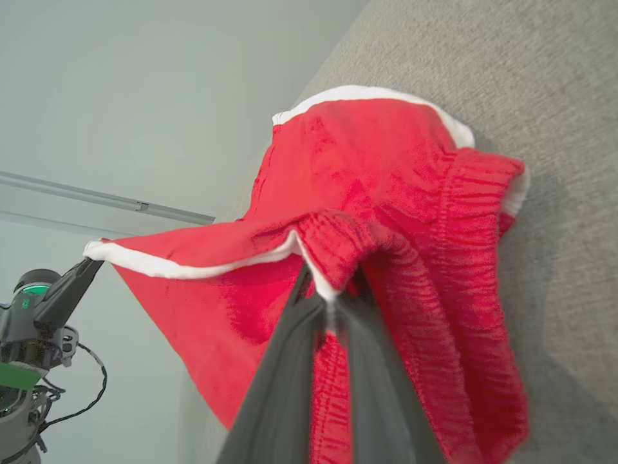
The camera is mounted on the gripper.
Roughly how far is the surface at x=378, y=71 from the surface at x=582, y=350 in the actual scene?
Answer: 17.8 centimeters
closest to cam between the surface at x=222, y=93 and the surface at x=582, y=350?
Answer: the surface at x=582, y=350
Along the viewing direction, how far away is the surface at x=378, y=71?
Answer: 19.5 centimeters
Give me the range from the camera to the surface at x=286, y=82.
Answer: 63.2 centimeters
